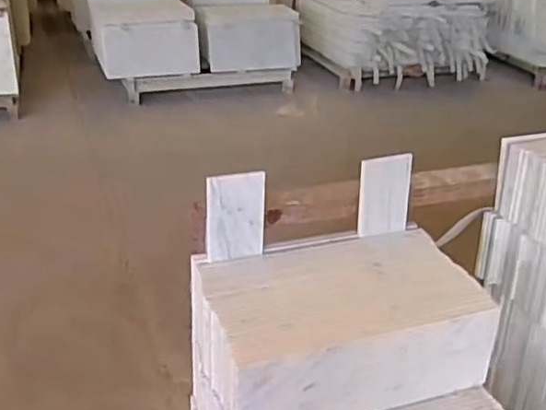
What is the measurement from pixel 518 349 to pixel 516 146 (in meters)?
0.414

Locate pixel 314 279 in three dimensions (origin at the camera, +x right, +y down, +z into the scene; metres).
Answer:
(0.071, 0.130, 1.083)

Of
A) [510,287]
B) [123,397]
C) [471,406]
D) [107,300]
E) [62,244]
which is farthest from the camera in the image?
[62,244]

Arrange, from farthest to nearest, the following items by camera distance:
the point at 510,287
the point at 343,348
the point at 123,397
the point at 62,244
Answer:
the point at 62,244 → the point at 123,397 → the point at 510,287 → the point at 343,348

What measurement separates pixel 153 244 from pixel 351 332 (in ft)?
5.965

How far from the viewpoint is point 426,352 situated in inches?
39.71

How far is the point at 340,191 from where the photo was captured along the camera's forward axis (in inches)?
47.47

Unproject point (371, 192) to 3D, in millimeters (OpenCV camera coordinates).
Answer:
(179, -23, 1146)

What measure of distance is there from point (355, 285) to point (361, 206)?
0.163m

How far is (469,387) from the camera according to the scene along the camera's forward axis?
107.2cm

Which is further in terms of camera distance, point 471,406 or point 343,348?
point 471,406

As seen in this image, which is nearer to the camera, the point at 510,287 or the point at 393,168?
the point at 393,168

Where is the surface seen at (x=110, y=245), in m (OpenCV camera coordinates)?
(-0.699, 0.175, 2.638)

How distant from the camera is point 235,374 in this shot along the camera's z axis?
2.862 feet

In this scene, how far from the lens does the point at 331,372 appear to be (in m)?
0.951

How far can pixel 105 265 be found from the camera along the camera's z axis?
2475 millimetres

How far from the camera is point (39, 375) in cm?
194.6

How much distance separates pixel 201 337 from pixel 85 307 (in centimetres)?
128.3

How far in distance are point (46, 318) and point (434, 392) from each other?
1.497m

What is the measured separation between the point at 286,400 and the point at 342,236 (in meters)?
0.367

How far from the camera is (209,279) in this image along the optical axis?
1.036 metres

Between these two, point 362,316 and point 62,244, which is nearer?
point 362,316

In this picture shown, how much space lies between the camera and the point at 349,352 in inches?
37.79
